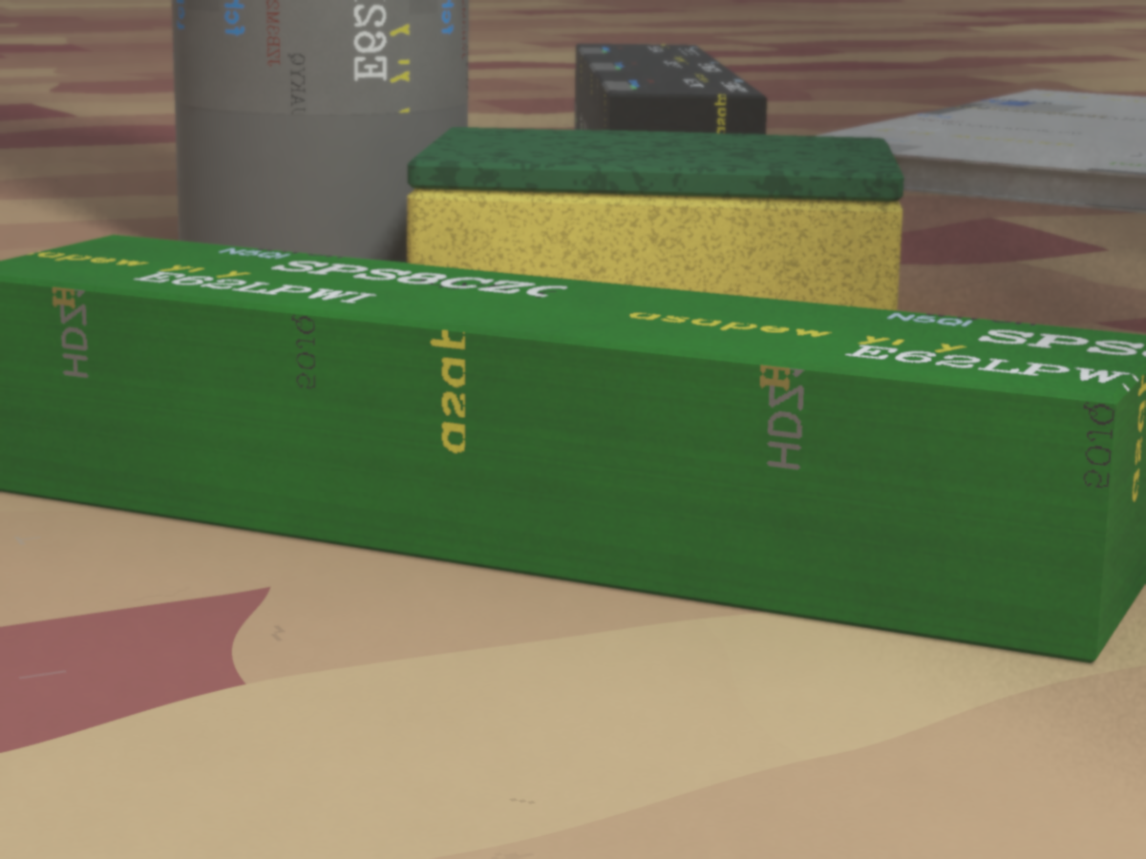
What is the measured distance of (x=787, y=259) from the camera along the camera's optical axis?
0.467m

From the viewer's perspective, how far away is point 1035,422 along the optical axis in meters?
0.278

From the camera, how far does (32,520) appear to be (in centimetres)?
33.8

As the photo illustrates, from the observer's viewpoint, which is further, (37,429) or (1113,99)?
(1113,99)

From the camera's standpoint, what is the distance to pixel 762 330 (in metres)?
0.311

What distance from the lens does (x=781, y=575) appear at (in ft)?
0.977

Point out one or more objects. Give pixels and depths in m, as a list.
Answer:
- sponge [665,210]: 0.467 m

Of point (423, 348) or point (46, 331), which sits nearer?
point (423, 348)

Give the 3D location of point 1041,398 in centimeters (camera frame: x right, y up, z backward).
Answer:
(5.9, 0.4, -27.7)

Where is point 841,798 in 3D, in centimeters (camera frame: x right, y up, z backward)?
(3.0, -4.1, -24.0)

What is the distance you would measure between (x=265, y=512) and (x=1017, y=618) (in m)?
0.115

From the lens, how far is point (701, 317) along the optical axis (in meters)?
0.319

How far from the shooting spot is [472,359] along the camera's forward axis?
0.310 meters

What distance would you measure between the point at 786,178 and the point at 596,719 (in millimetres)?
224

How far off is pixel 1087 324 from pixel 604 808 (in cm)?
29.5

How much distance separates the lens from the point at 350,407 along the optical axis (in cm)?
32.1

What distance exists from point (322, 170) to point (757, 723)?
30.7 centimetres

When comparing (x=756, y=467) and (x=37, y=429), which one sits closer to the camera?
(x=756, y=467)
